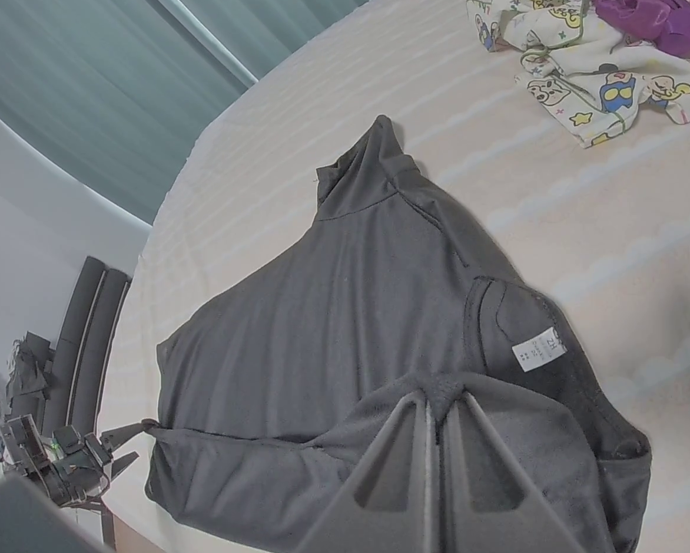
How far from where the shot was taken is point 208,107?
1635 mm

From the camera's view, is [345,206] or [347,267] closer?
[347,267]

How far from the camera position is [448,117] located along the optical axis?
31.4cm

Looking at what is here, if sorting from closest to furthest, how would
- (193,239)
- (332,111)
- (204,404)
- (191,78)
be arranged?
(204,404) < (332,111) < (193,239) < (191,78)

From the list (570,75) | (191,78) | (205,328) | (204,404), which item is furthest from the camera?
(191,78)

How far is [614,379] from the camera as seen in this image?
13.6 centimetres

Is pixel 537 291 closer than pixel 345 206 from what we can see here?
Yes

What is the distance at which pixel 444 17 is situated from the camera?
443 mm

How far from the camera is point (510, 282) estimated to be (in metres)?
0.19

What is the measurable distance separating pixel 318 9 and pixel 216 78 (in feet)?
2.22

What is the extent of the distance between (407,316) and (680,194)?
0.24m

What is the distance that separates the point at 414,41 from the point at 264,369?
0.59 meters

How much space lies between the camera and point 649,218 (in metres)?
0.14

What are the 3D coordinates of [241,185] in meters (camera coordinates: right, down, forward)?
(-0.228, -0.187, 0.643)

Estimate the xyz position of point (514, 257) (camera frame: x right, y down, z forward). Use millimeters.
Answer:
(128, -12, 208)

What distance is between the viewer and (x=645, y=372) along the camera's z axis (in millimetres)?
123

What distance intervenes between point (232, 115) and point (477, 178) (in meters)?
1.17

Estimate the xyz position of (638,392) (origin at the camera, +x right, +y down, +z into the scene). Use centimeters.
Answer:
(16.7, 7.8, 12.3)

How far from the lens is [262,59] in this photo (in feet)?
4.52

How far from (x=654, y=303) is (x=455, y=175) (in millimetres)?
208

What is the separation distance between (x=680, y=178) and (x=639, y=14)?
0.15m

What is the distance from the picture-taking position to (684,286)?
0.12 m

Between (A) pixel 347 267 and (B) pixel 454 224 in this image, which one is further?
(A) pixel 347 267
